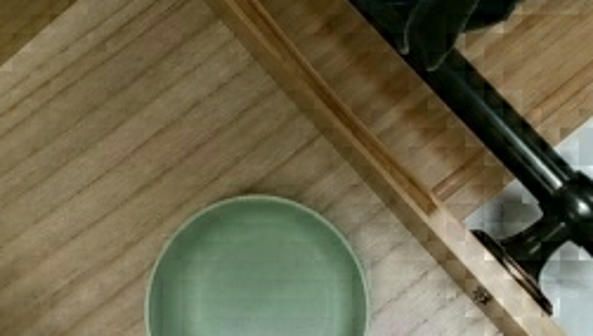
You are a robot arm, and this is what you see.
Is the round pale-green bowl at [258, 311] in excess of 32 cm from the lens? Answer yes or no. yes
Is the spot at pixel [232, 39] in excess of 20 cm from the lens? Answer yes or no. yes
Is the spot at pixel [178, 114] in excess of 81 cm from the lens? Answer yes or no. no
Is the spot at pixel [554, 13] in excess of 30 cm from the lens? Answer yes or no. yes
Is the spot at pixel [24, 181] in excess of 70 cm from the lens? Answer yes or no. no
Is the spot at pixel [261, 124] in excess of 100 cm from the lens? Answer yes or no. no
